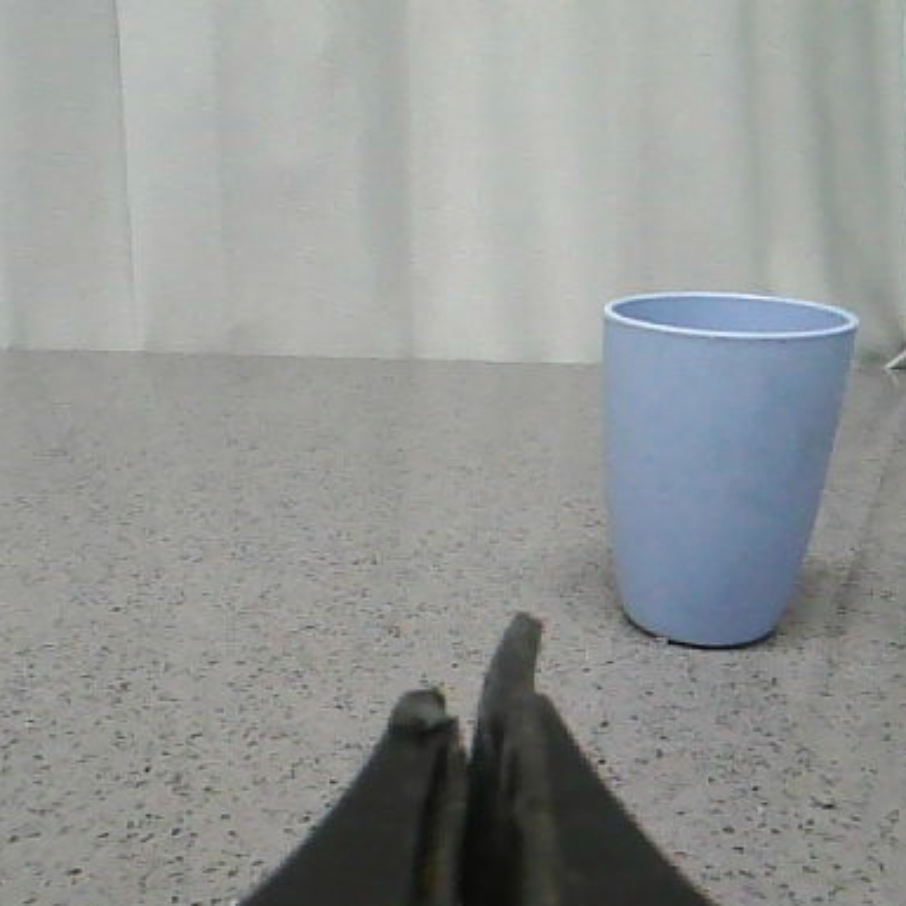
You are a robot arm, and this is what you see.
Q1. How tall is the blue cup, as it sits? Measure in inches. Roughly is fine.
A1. 4

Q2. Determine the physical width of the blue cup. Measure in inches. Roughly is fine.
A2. 3

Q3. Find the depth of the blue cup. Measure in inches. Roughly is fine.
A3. 13

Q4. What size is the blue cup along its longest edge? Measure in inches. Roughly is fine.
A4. 5

